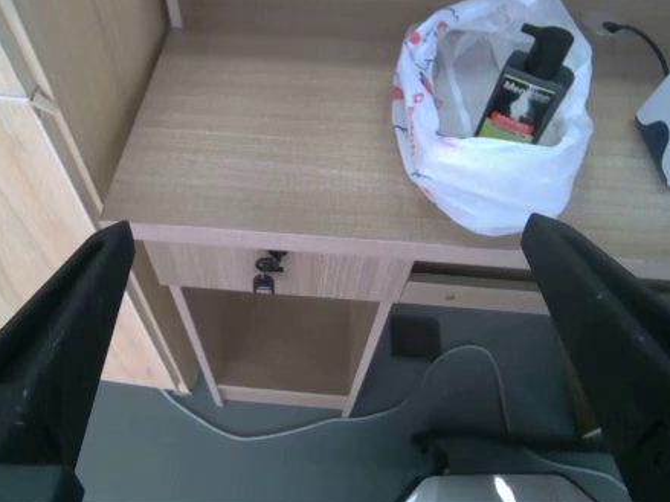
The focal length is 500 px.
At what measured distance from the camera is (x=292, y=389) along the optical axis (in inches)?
39.37

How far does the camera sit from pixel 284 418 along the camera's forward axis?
1079 millimetres

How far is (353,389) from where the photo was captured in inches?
37.10

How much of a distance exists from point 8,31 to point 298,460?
91.7 centimetres

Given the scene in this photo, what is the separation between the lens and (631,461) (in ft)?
0.321

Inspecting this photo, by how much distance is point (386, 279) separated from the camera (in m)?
0.575

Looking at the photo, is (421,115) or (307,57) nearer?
(421,115)

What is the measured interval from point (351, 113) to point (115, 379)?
0.741m

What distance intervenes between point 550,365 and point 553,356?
0.093 ft

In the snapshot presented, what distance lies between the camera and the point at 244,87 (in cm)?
59.6

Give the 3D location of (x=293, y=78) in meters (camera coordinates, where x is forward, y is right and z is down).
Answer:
(0.615, -0.051, -0.209)

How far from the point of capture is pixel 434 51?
1.984 feet

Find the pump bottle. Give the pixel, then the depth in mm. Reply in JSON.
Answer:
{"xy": [525, 86], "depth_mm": 499}

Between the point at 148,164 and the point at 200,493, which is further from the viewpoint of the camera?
the point at 200,493

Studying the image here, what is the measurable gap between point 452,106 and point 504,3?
150mm

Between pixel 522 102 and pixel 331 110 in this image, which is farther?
pixel 331 110

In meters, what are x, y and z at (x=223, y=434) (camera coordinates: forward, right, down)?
(1.046, -0.236, 0.389)

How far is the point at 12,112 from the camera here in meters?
0.414

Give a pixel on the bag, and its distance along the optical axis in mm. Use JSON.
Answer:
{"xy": [493, 110], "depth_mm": 534}

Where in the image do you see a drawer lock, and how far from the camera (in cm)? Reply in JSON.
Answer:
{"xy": [267, 270], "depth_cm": 52.6}
